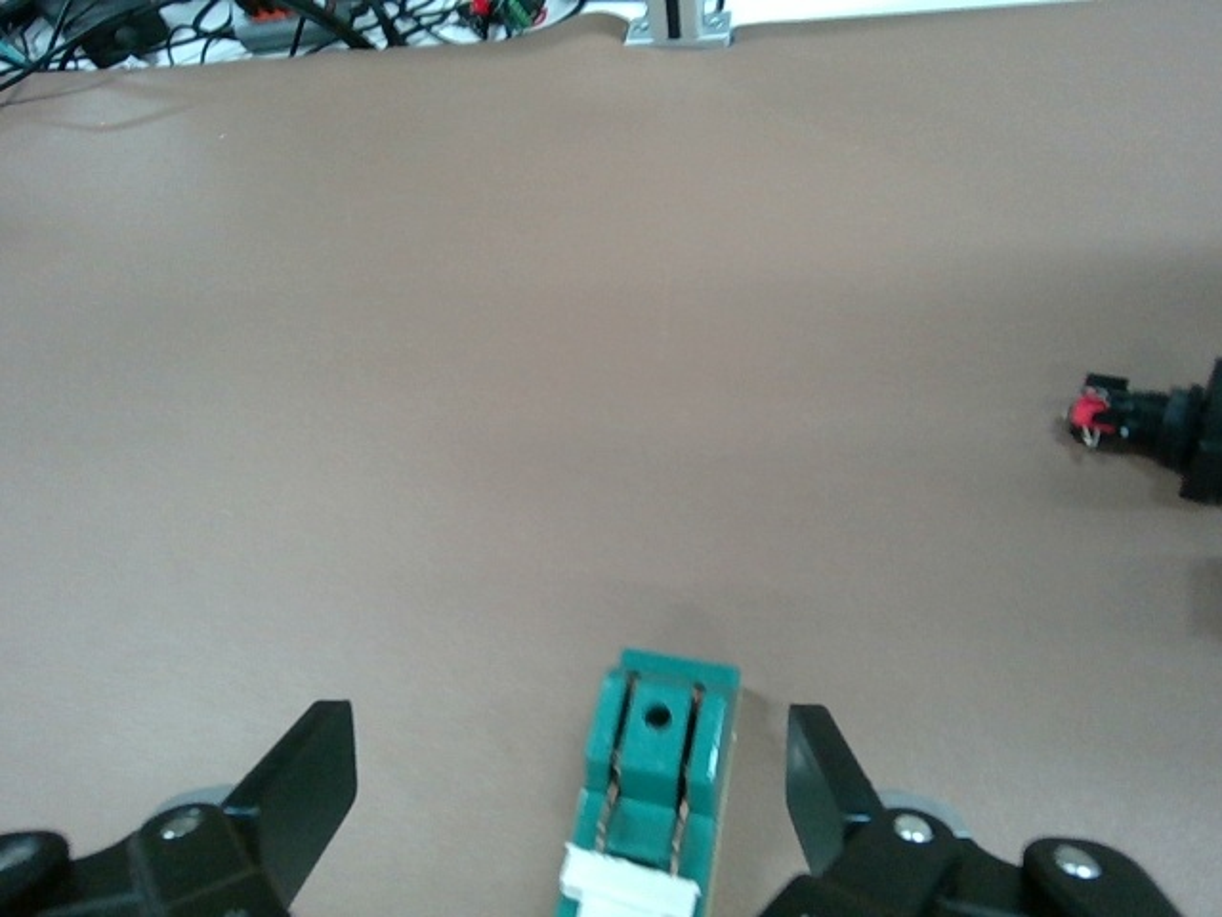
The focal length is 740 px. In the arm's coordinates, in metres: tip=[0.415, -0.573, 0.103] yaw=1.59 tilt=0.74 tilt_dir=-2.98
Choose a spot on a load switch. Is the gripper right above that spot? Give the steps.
Load switch: at (650, 803)
Spot straight below the gripper: (618, 820)
Gap right in the picture ≈ 0.010 m
Gap up in the picture ≈ 0.004 m
Picture right, in the arm's axes = (cos(yaw), sin(yaw)) = (cos(1.59), sin(1.59)) = (-0.019, 1.000)
Picture up, in the arm's axes = (-sin(yaw), cos(yaw)) = (-1.000, -0.019)
Move = gap right * picture right + gap up * picture up = 0.010 * (-0.019, 1.000) + 0.004 * (-1.000, -0.019) = (-0.004, 0.010) m
New position = tip + move = (0.415, -0.573) + (-0.004, 0.010) = (0.411, -0.563) m
Length of the move = sqrt((-0.004)^2 + 0.010^2) = 0.011 m
Lined up (within 0.02 m)? 0.011 < 0.02, so yes
